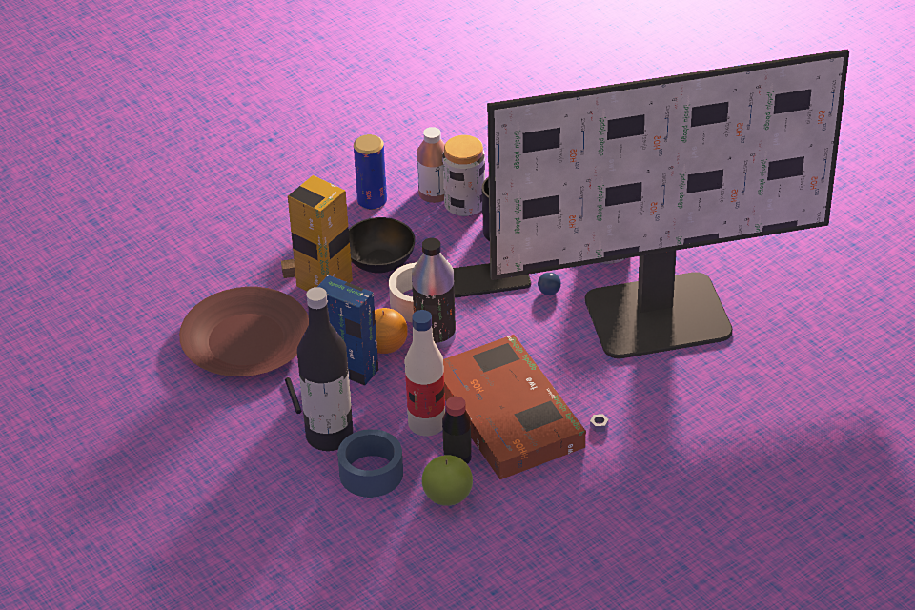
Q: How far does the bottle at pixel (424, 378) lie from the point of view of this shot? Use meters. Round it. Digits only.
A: 3.3
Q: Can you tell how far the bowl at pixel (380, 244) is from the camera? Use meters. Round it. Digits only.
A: 3.8
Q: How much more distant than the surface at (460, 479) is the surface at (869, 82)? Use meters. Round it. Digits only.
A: 0.8
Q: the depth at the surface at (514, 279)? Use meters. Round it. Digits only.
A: 3.7
